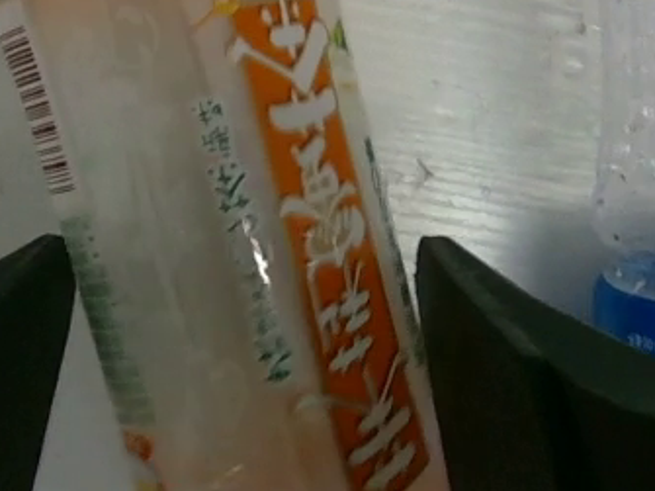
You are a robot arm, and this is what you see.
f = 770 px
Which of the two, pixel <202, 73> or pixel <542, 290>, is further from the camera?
Pixel <542, 290>.
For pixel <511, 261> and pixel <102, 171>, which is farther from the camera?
Pixel <511, 261>.
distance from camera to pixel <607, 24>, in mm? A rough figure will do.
159 millimetres.
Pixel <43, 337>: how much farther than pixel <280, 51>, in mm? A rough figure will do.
30 millimetres.
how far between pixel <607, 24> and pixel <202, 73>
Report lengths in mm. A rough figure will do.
98 millimetres.
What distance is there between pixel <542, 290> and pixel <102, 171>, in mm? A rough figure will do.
104 millimetres.
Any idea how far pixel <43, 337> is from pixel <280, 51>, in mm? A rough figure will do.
68 millimetres.
